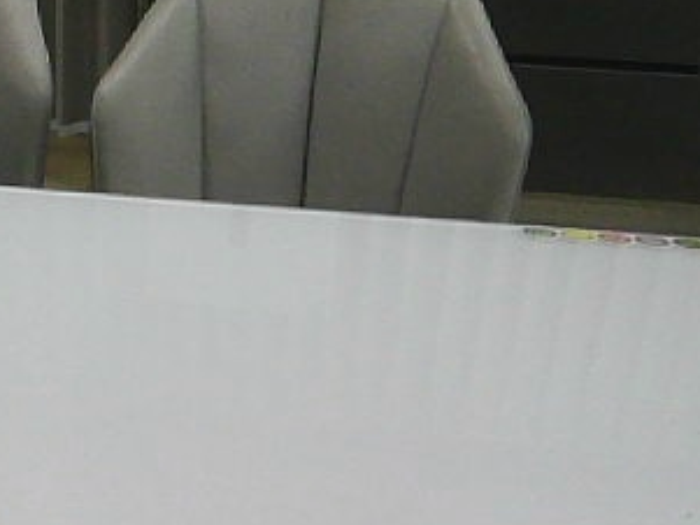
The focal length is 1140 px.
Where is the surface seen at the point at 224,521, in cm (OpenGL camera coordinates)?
(-5.2, -11.0, -47.6)

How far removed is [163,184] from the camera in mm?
1273

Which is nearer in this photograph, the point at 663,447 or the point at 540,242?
the point at 663,447

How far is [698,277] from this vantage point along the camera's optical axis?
2.790 ft

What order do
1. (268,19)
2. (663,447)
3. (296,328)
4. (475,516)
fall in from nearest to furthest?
(475,516) → (663,447) → (296,328) → (268,19)

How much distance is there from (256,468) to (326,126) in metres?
0.85

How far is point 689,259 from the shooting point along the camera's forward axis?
0.89 metres

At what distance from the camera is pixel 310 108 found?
133.9 centimetres

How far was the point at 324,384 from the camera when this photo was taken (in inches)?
24.27

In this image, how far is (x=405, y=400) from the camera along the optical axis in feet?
2.00

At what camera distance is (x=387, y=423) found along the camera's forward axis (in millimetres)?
580

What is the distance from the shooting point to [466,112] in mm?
1255

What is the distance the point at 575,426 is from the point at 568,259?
0.28 meters

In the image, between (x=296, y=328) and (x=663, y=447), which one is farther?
(x=296, y=328)

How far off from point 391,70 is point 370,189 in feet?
0.43

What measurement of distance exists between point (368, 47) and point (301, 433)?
32.46 inches

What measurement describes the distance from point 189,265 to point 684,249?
1.247 feet

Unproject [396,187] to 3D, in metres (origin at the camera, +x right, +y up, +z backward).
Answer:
(0.051, 0.084, -1.309)

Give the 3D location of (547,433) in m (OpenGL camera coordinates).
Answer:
(0.098, -0.086, -0.593)

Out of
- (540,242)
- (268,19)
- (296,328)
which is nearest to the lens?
(296,328)

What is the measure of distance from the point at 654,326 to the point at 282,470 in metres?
0.32

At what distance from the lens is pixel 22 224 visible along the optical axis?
81.5cm

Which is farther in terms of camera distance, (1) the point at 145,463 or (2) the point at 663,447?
(2) the point at 663,447
